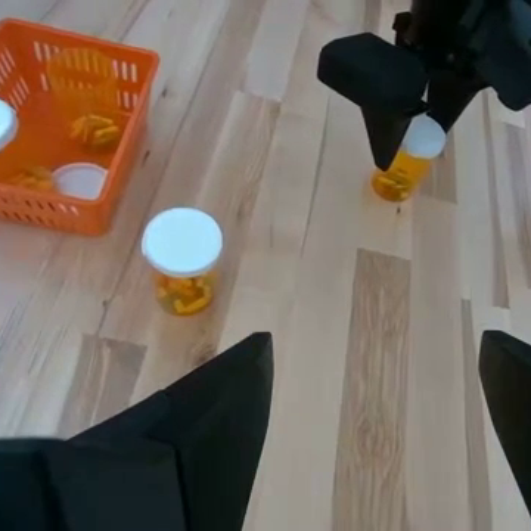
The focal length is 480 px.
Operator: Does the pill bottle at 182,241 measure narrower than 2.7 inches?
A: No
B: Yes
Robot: B
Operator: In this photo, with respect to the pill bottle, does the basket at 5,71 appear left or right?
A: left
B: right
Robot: A
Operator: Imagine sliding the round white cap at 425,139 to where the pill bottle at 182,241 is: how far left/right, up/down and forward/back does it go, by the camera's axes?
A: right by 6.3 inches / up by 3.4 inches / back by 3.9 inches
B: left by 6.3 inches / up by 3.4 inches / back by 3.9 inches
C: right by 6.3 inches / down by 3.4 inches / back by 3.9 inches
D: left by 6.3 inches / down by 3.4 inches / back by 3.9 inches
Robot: D
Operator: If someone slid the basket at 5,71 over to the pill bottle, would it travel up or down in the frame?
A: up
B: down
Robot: B
